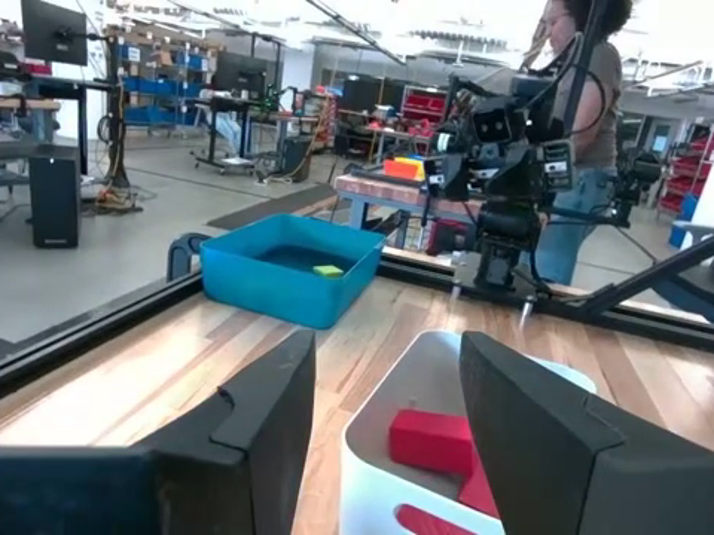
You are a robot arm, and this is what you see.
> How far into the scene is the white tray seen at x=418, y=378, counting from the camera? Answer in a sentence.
The distance between the lens and the white tray seen at x=418, y=378 is 0.41 m.
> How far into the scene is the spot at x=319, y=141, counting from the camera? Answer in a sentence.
The distance between the lens and the spot at x=319, y=141 is 4.87 m.
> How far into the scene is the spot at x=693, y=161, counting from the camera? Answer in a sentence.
The distance between the lens and the spot at x=693, y=161 is 4.13 m.
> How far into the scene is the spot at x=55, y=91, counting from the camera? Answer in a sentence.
The distance between the lens and the spot at x=55, y=91 is 3.26 m.
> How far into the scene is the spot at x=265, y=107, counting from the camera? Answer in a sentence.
The distance between the lens and the spot at x=265, y=107 is 4.73 m.
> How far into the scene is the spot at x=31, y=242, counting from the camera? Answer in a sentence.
The distance between the lens and the spot at x=31, y=242 is 3.03 m.
